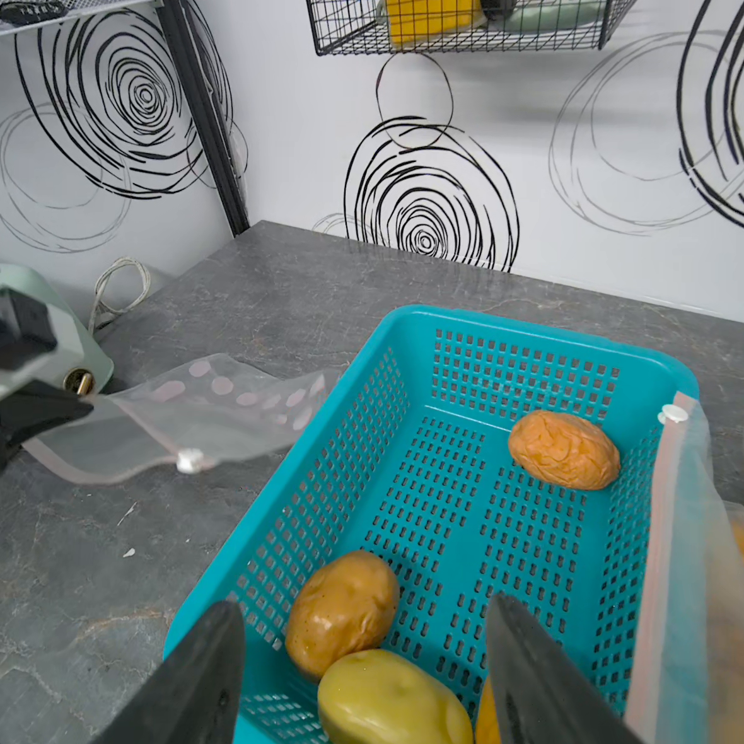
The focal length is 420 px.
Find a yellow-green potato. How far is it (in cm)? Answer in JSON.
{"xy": [393, 708], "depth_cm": 23.9}
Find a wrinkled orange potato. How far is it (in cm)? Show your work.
Position in the image: (562, 448)
Endpoints: (556, 484), (574, 415)
Size in the image = sqrt((574 - 556)**2 + (484 - 415)**2) = 71 px
Real size ~ 5.8 cm
Depth = focal length * real size / size in the image = 420 * 5.8 / 71 = 34.3 cm
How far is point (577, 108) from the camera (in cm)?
48.5
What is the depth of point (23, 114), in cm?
58.2
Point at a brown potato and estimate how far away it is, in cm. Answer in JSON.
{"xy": [341, 610], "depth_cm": 28.9}
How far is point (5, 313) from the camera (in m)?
0.220
